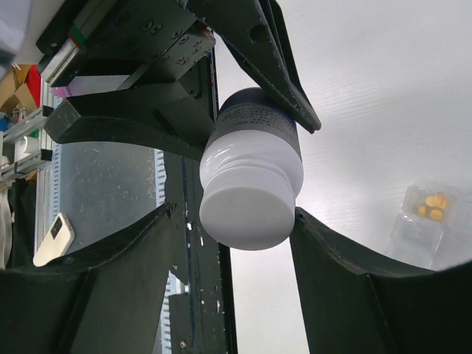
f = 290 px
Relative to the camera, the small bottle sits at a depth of 11.5 centimeters.
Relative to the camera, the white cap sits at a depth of 11.2 centimeters.
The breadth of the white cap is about 3.7 centimeters.
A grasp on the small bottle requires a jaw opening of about 4.8 centimeters.
